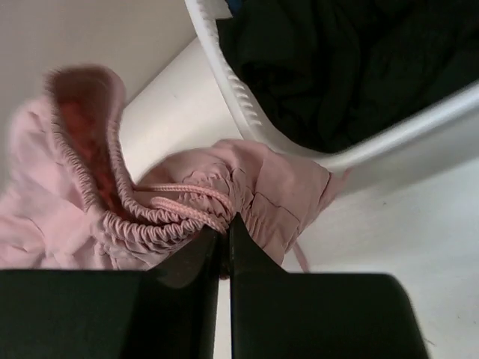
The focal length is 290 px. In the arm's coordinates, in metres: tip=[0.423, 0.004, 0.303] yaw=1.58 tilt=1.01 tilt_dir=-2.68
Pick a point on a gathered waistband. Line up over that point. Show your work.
Gathered waistband: at (187, 217)
Where the gripper would land: (227, 216)
Error right in the image ≈ 0.001 m
Error up in the image ≈ 0.003 m
Image right, in the arm's axes = (cos(yaw), sin(yaw)) = (cos(1.58), sin(1.58)) = (-0.009, 1.000)
Image up, in the arm's axes = (-sin(yaw), cos(yaw)) = (-1.000, -0.009)
Move = error right × image right + error up × image up = 0.001 × (-0.009, 1.000) + 0.003 × (-1.000, -0.009) = (-0.003, 0.001) m
New position = tip + move = (0.423, 0.004) + (-0.003, 0.001) = (0.420, 0.005) m
Distance to move = √((-0.003)² + 0.001²) = 0.003 m
Lined up to begin with (within 0.02 m)? 0.003 < 0.02, so yes
